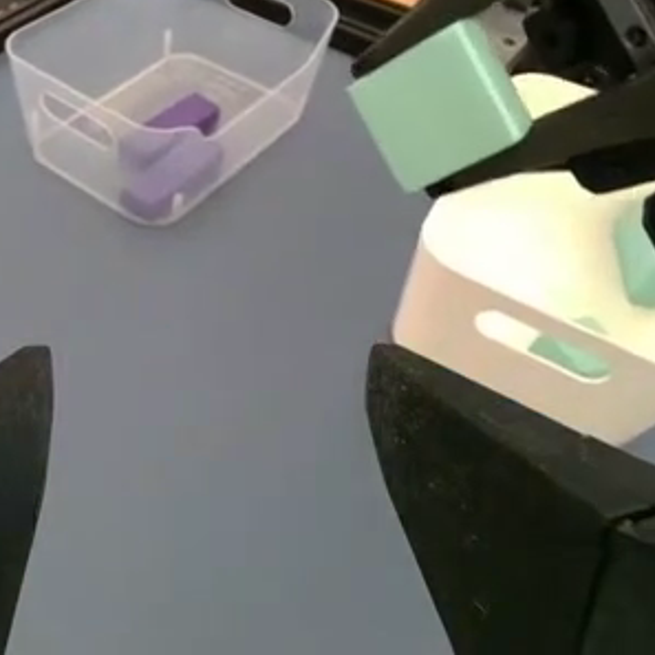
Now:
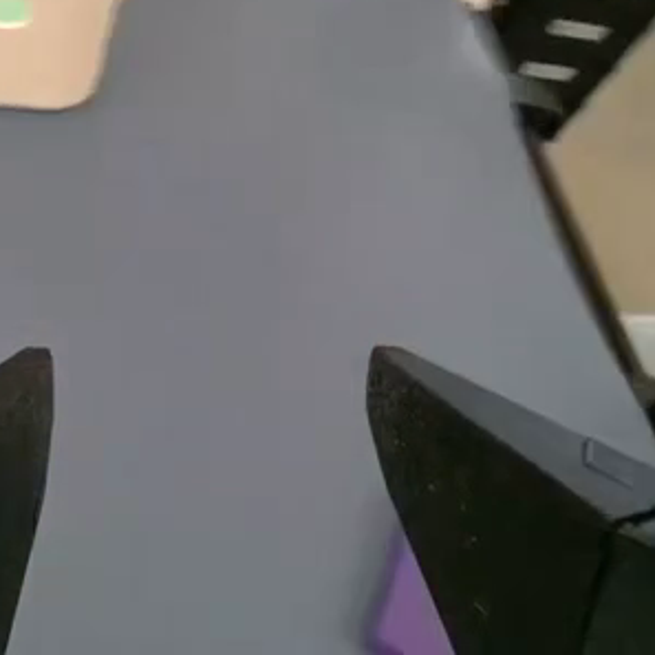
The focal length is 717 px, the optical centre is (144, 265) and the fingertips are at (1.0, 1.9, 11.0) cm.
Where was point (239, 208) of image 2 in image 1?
out of view
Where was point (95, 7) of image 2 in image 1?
out of view
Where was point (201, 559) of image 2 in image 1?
out of view
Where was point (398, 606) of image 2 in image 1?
out of view
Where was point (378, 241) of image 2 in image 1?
out of view
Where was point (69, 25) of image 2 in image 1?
[642, 400]
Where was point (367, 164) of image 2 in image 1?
out of view
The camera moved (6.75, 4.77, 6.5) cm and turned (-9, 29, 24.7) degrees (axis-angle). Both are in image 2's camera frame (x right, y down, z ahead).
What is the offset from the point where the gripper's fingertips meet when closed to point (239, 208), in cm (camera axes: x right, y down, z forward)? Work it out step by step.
In image 1: out of view, so can't triangulate
Depth ≈ 31.7 cm
Right of the camera = (x − centre x) × depth / focal length = (239 − 144) × 31.7 / 717 = 4.2 cm
Down from the camera = (y − centre y) × depth / focal length = (208 − 265) × 31.7 / 717 = -2.5 cm
From the fingertips = (right, down, depth) − fingertips = (4.2, -2.5, 31.7) − (1.0, 1.9, 11.0) = (3.2, -4.4, 20.7) cm
Would closing now pinch that exact spot? no
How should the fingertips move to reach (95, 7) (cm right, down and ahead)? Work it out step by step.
In image 1: out of view, so can't triangulate
Depth ≈ 29.4 cm
Right of the camera = (x − centre x) × depth / focal length = (95 − 144) × 29.4 / 717 = -2.0 cm
Down from the camera = (y − centre y) × depth / focal length = (7 − 265) × 29.4 / 717 = -10.6 cm
From the fingertips = (right, down, depth) − fingertips = (-2.0, -10.6, 29.4) − (1.0, 1.9, 11.0) = (-3.0, -12.5, 18.4) cm
Would closing now pinch that exact spot? no
